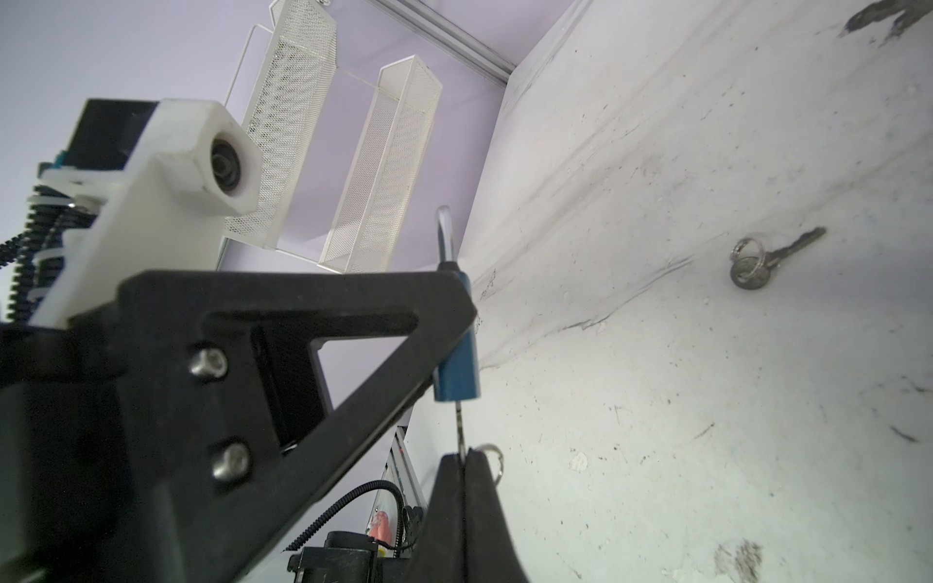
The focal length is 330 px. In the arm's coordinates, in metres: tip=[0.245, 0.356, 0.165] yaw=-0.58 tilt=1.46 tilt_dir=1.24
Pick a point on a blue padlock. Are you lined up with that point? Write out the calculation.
Blue padlock: at (457, 353)
Spot straight below the gripper: (457, 468)
Gap right in the image ≈ 0.022 m
Gap up in the image ≈ 0.019 m
Image right, in the arm's axes = (cos(yaw), sin(yaw)) = (cos(-0.58), sin(-0.58)) = (0.836, -0.548)
Image up, in the arm's axes = (-sin(yaw), cos(yaw)) = (0.548, 0.836)
Move = gap right * image right + gap up * image up = 0.022 * (0.836, -0.548) + 0.019 * (0.548, 0.836) = (0.029, 0.004) m
Target = tip + move = (0.245, 0.356) + (0.029, 0.004) = (0.274, 0.360) m
Length of the move = sqrt(0.029^2 + 0.004^2) = 0.029 m
Lined up (within 0.02 m)? 0.029 >= 0.02, so no
